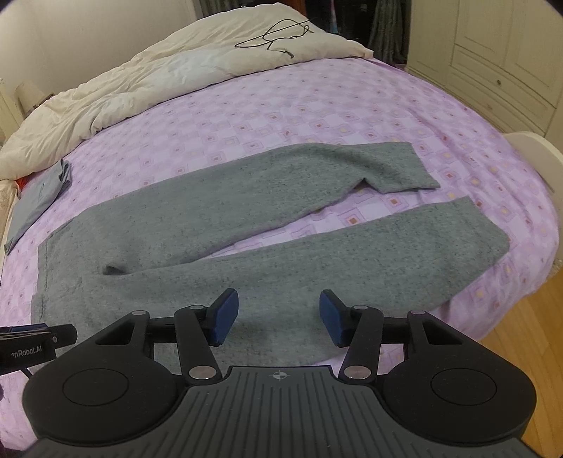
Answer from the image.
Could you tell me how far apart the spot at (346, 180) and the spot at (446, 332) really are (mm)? 392 mm
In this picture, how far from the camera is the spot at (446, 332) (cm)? 7.2 cm
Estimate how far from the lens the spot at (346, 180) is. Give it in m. 0.436 m
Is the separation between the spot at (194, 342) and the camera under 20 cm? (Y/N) Y
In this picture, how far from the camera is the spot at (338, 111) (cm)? 59.3 cm
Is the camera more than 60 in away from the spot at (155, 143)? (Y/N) N
